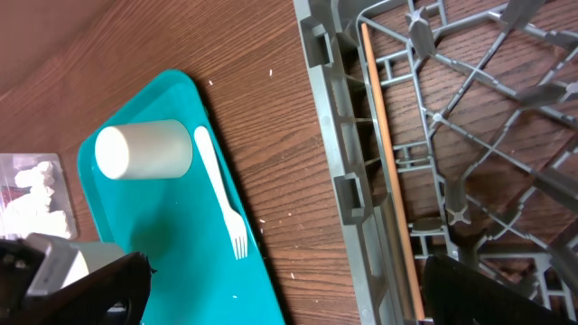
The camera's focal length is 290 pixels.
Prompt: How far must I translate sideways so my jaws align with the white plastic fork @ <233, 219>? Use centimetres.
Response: 6.2 cm to the left, roughly.

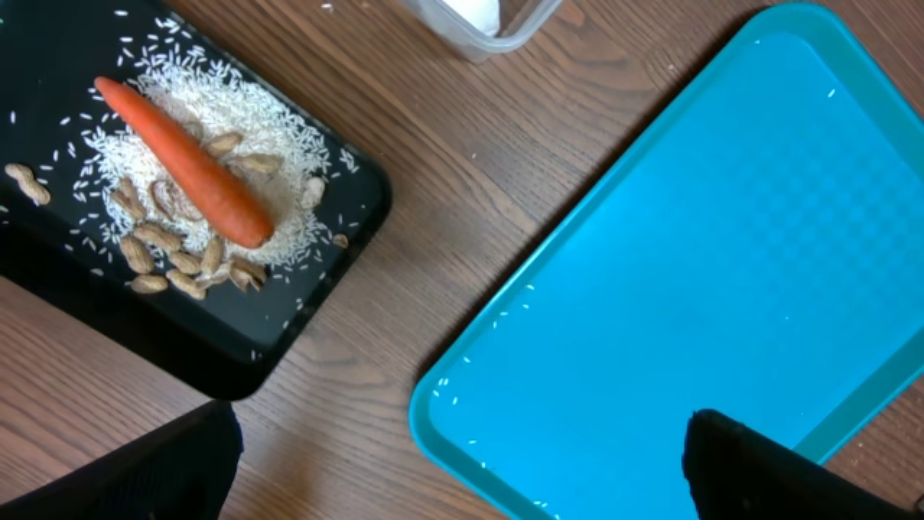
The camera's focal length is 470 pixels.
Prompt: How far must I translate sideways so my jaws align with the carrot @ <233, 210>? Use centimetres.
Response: 13.7 cm to the left, roughly.

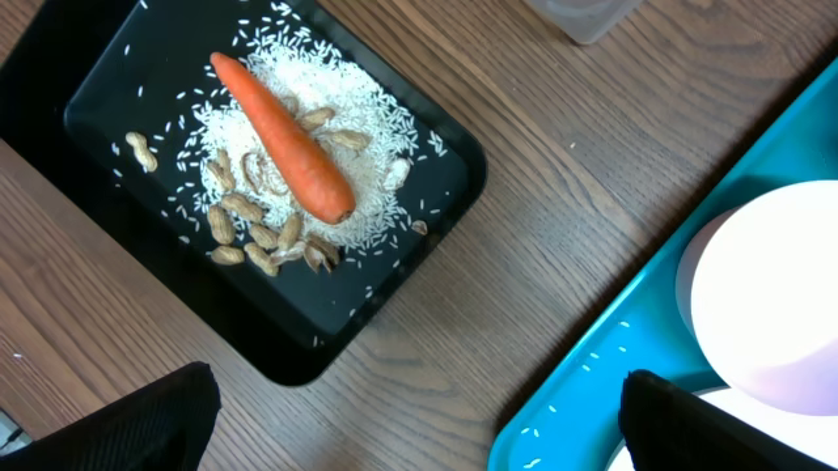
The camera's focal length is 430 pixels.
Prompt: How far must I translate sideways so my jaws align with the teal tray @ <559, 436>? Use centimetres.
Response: 9.2 cm to the right, roughly.

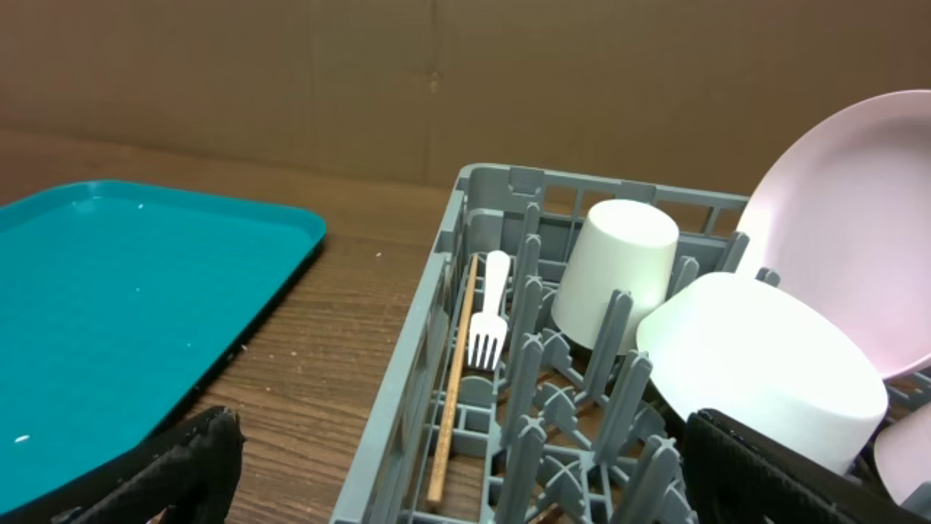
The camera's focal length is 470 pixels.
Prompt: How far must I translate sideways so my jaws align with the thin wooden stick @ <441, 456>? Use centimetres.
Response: 1.1 cm to the left, roughly.

